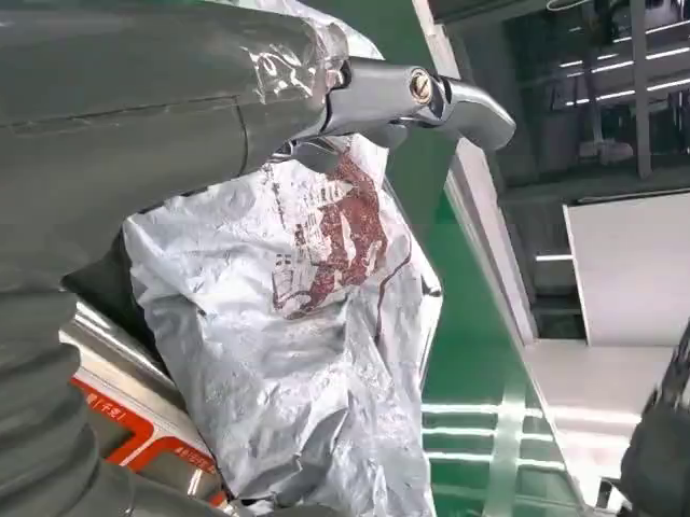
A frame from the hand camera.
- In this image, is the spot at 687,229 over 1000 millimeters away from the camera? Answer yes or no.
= Yes.
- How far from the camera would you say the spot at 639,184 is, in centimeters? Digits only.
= 266.9
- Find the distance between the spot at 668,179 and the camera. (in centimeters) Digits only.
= 257.6
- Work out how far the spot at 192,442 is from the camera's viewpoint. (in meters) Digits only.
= 0.246
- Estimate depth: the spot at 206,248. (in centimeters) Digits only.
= 25.4
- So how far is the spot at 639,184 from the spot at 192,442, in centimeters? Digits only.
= 313.2
